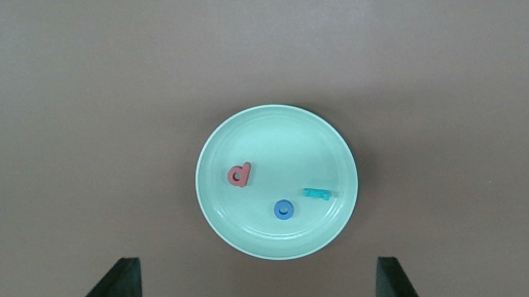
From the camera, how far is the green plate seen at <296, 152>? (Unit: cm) About 49.8 centimeters from the camera.
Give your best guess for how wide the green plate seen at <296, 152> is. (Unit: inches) Approximately 7.7 inches.
